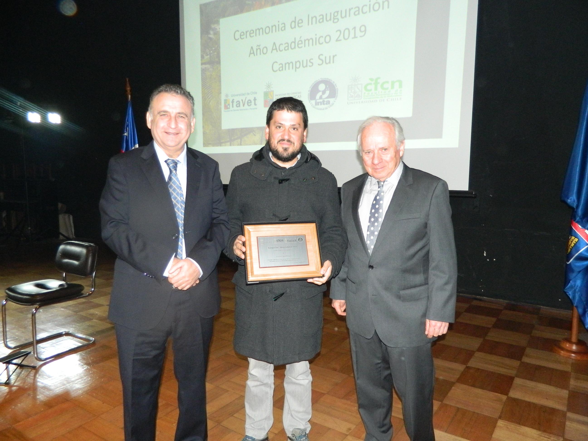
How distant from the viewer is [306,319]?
6.38ft

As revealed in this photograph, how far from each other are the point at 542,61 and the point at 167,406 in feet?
15.6

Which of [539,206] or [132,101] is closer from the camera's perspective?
[539,206]

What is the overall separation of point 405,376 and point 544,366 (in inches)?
80.3

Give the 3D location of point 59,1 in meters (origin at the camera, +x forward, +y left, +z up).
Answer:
(8.22, 4.94, 4.62)

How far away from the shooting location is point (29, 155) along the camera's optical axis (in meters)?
9.20

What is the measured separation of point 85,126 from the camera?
339 inches

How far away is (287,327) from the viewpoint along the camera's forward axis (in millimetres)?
1908

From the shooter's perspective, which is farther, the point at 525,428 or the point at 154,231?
the point at 525,428

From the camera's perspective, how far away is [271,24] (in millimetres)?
4730

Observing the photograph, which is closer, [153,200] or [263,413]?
[153,200]

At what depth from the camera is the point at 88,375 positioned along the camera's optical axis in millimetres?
2926

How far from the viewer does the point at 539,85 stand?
415cm

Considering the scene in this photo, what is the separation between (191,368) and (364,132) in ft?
4.51

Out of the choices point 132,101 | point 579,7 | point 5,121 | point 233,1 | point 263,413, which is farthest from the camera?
point 5,121

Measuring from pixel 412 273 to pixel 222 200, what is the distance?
0.97 meters

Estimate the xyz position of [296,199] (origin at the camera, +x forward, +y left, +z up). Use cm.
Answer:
(193, -1, 10)

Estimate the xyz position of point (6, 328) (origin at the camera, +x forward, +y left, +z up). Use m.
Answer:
(3.92, 2.89, -1.09)

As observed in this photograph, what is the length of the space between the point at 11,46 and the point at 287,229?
10415 millimetres

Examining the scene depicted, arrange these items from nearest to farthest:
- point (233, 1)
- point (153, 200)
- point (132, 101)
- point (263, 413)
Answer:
point (153, 200)
point (263, 413)
point (233, 1)
point (132, 101)

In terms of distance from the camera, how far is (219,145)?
17.5 ft

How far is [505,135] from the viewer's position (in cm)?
439

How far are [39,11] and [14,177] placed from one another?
12.2 feet
